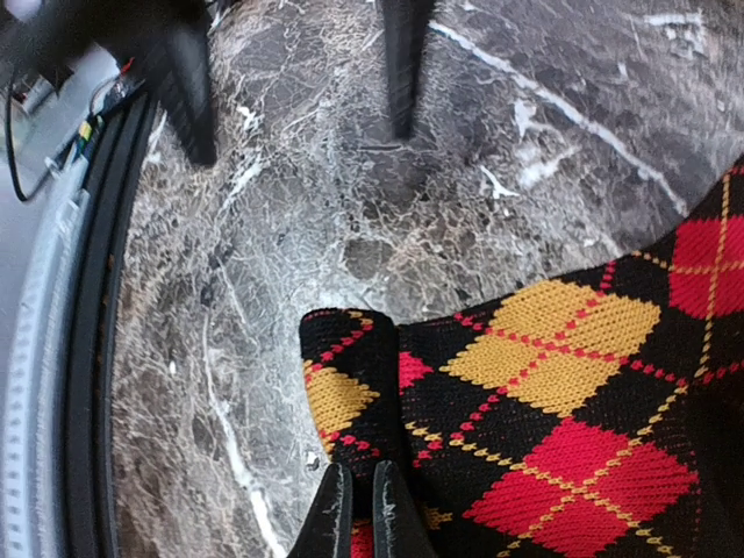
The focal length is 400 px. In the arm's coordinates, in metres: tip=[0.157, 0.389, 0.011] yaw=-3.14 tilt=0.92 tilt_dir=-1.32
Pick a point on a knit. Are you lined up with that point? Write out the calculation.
Knit: pixel (559, 419)
Where the gripper would land if lowered straight down: (362, 481)
Offset right in the picture ≈ 0.050 m
Offset up in the picture ≈ 0.013 m
Picture right, in the arm's axes = (cos(yaw), sin(yaw)) = (cos(-3.14), sin(-3.14)) = (-1.000, -0.002)
Picture up, in the arm's axes = (-sin(yaw), cos(yaw)) = (0.002, -1.000)
Move = offset right × picture right + offset up × picture up = 0.050 × (-1.000, -0.002) + 0.013 × (0.002, -1.000) = (-0.050, -0.013) m
Goal = tip + move = (0.157, 0.389) + (-0.050, -0.013) = (0.107, 0.376) m
Length of the move = √((-0.050)² + (-0.013)²) = 0.052 m
Lined up (within 0.02 m)? 0.052 ≥ 0.02, so no
